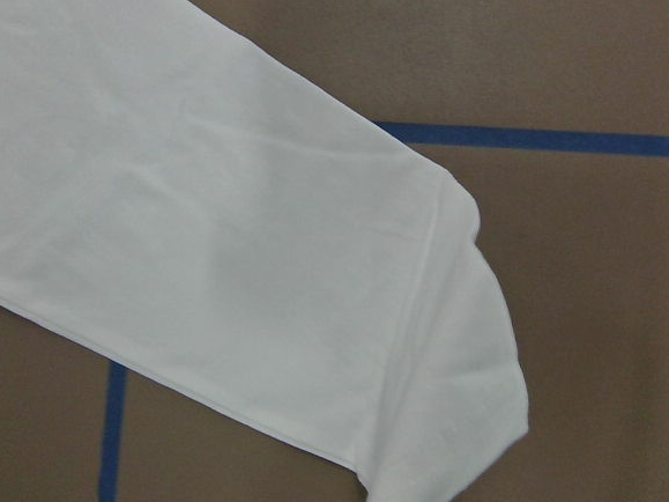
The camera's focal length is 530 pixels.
point <228, 441> distance from lens ... 27 cm
measured distance point <391, 255> to point <148, 412> ... 15 cm
depth reading for point <391, 255> ... 27 cm
measured depth of point <148, 412> ... 27 cm
measured depth of point <456, 396> ... 25 cm
point <245, 448> range from camera ... 27 cm
est. distance point <228, 441> to point <536, 382> ... 15 cm
